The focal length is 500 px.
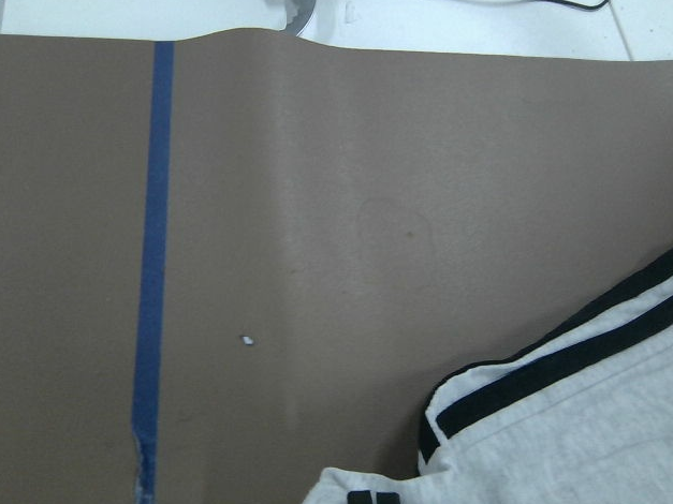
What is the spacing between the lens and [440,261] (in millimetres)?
247

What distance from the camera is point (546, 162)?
0.280m

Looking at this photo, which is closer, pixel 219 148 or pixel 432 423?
pixel 432 423

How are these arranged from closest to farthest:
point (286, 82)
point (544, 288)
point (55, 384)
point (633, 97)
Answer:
point (55, 384) → point (544, 288) → point (286, 82) → point (633, 97)

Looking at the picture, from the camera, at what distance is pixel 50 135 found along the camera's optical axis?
9.44 inches

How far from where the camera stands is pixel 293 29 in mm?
412

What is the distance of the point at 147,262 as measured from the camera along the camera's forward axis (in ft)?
0.735

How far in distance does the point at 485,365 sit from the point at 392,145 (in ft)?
0.402

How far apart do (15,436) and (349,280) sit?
0.149 m

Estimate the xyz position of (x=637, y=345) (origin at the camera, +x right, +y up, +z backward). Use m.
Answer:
(0.147, -0.046, -0.242)

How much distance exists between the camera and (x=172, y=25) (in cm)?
40.1

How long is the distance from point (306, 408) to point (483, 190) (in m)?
0.146

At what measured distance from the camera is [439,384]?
0.223m

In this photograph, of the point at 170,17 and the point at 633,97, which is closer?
the point at 633,97

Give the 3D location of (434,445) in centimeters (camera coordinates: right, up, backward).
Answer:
(4.0, -8.0, -20.6)

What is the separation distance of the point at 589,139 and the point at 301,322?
20.2cm

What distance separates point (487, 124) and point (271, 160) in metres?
0.125

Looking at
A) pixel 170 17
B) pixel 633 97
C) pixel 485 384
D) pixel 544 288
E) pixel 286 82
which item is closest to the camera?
pixel 485 384

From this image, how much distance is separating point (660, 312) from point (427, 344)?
0.406 ft

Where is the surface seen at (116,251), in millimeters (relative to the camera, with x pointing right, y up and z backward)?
(-98, 0, -224)

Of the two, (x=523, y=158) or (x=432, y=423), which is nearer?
(x=432, y=423)

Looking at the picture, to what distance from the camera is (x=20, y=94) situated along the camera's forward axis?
245 millimetres

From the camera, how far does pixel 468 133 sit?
279 mm
